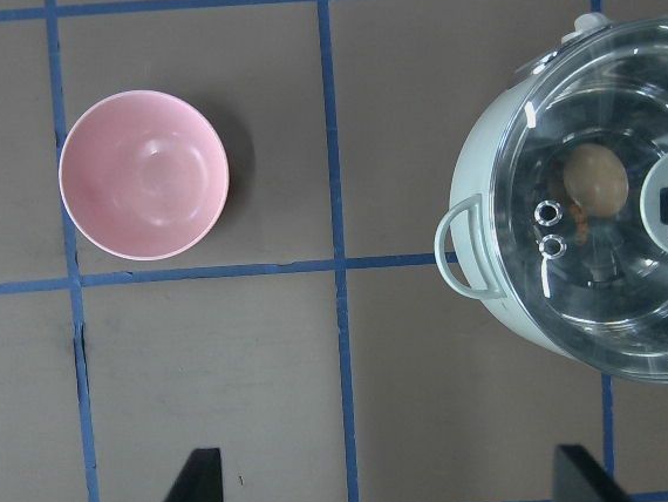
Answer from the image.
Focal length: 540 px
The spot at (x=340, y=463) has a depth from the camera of 49.8 centimeters.
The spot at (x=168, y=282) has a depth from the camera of 49.4 centimeters.
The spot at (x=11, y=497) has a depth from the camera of 50.3 centimeters.
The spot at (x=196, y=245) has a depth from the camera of 49.3 centimeters.
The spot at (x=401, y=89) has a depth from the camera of 48.5 centimeters.
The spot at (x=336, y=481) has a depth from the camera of 49.9 centimeters.
